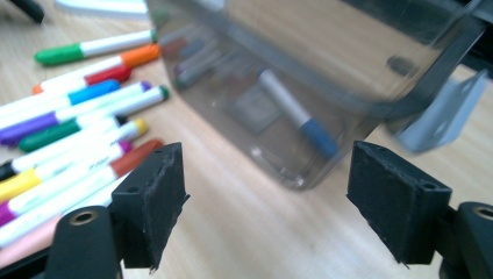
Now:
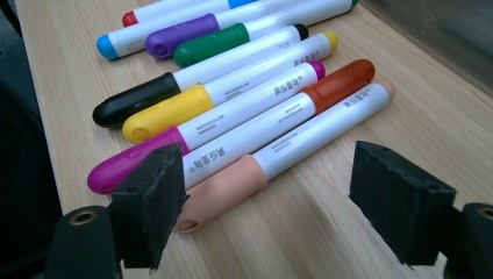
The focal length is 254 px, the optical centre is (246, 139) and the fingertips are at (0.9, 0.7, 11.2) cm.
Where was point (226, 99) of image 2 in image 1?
[52, 175]
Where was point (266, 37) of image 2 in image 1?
[92, 127]
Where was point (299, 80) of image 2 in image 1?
[109, 157]
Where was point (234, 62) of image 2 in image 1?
[64, 147]
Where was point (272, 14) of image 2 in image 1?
[102, 108]
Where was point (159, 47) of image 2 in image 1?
[8, 139]
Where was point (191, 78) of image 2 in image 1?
[29, 161]
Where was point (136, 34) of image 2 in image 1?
out of view
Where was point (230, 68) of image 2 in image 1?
[61, 151]
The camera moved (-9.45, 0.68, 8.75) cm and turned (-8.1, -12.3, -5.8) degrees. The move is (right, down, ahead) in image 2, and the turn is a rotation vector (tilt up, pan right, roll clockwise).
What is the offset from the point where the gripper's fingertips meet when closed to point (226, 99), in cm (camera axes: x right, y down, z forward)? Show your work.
In image 1: (52, 175)
Lens distortion: small
Corrected for the turn = (52, 175) rotated by (8.1, 12.3, 5.8) degrees = (127, 122)
Disparity in x = 127 − 226 = -99 px
Pixels from centre = 127 − 246 = -119 px
Depth = (focal length × move right − pixels from centre × move ahead) / disparity = (254 × (-9.45) − (-119) × 8.75) / (-99) = (-2400.3 − (-1041.25)) / (-99) = -1359.05 / (-99) = 13.7 cm
Right of the camera = (x − centre x) × depth / focal length = (226 − 246) × 13.7 / 254 = -1.1 cm
Down from the camera = (y − centre y) × depth / focal length = (99 − 139) × 13.7 / 254 = -2.2 cm
Offset = (right, down, depth) − fingertips = (-1.1, -2.2, 13.7) − (0.9, 0.7, 11.2) = (-2.0, -2.9, 2.5) cm
Would closing now pinch that exact spot? no
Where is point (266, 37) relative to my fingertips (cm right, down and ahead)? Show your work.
In image 1: (92, 127)
Lens distortion: small
Corrected for the turn = (92, 127) rotated by (8.1, 12.3, 5.8) degrees = (160, 82)
Disparity in x = 160 − 266 = -106 px
Pixels from centre = 160 − 246 = -86 px
Depth = (focal length × move right − pixels from centre × move ahead) / disparity = (254 × (-9.45) − (-86) × 8.75) / (-106) = (-2400.3 − (-752.5)) / (-106) = -1647.8 / (-106) = 15.5 cm
Right of the camera = (x − centre x) × depth / focal length = (266 − 246) × 15.5 / 254 = 1.2 cm
Down from the camera = (y − centre y) × depth / focal length = (37 − 139) × 15.5 / 254 = -6.2 cm
Offset = (right, down, depth) − fingertips = (1.2, -6.2, 15.5) − (0.9, 0.7, 11.2) = (0.3, -6.9, 4.3) cm
Would closing now pinch that exact spot? no
